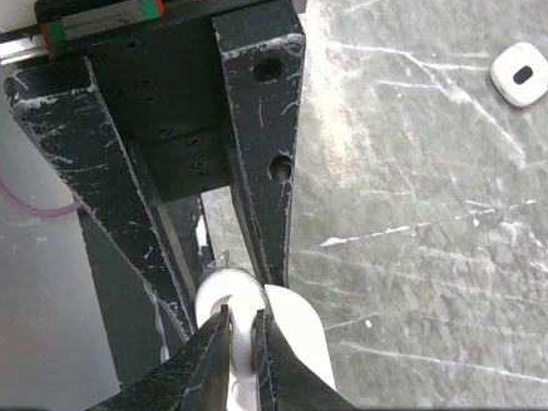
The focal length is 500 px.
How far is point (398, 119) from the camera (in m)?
0.469
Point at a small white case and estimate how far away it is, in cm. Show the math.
Position in the image: (521, 70)
Endpoints: (503, 52), (541, 96)
Size in the image = √((541 - 503)² + (96 - 52)²) = 58 px
Real size ≈ 5.3 cm
Distance from the camera = focal length · real size / size in the image = 500 · 5.3 / 58 = 45.7 cm
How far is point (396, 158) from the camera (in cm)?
47.2
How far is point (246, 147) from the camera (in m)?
0.141
